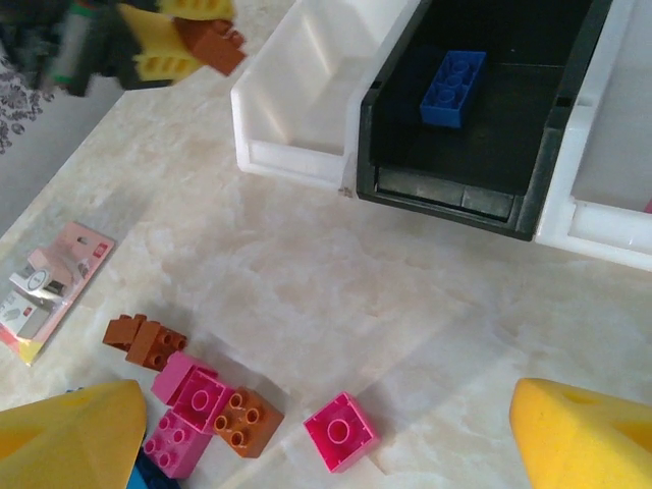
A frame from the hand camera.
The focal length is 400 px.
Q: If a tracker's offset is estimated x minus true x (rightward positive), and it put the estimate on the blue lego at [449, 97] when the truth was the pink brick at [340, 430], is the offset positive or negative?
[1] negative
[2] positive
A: [2]
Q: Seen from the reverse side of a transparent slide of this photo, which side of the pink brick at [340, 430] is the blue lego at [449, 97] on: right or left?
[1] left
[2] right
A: [1]
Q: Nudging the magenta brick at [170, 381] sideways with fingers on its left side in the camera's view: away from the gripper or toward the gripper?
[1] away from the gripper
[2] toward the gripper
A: [2]
